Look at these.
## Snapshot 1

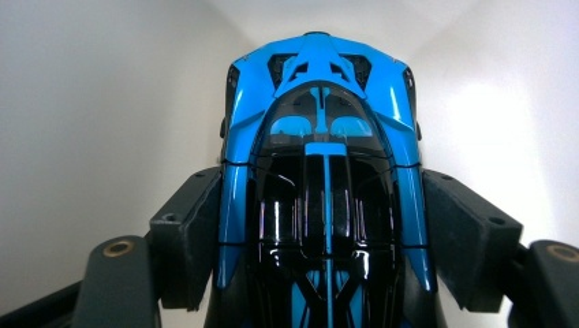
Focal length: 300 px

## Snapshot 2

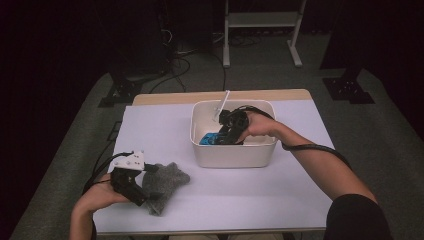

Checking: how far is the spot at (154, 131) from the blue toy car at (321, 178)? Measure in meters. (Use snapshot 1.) 0.157 m
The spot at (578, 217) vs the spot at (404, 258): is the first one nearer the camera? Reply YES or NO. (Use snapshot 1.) NO
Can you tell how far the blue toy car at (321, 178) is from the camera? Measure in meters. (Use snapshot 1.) 0.083 m
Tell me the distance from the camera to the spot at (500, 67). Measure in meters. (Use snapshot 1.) 0.184 m
